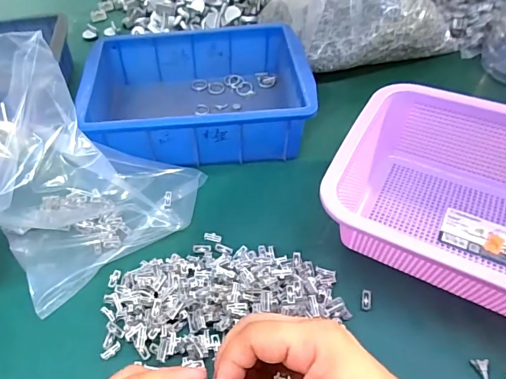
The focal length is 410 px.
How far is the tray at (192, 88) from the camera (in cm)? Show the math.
Opposite edges: (75, 104), (316, 88)
Real size ~ 28.0 cm
Size in pixels = sqrt((316 - 75)**2 + (104 - 88)**2) = 242 px
Depth = focal length * real size / size in pixels = 410 * 28.0 / 242 = 47.4 cm
